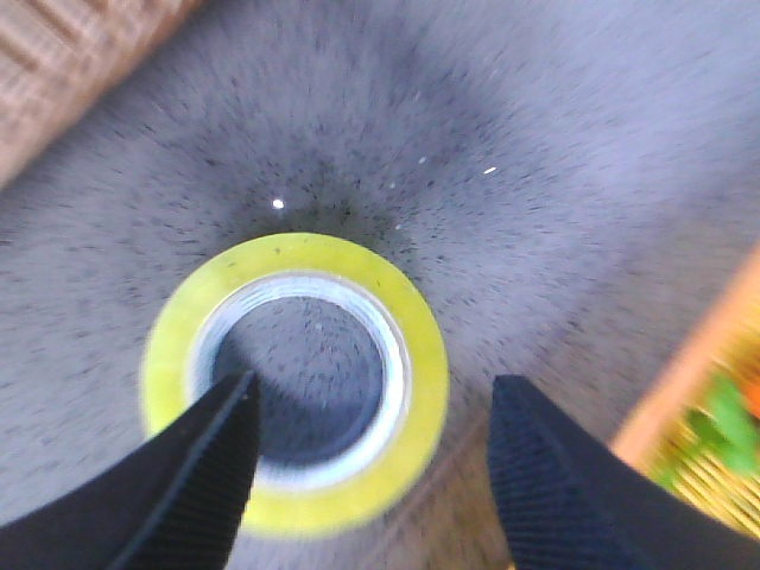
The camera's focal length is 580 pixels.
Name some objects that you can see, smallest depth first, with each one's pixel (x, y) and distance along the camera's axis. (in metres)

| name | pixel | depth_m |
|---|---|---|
| yellow tape roll | [355, 500] | 0.216 |
| brown wicker basket | [57, 57] | 0.223 |

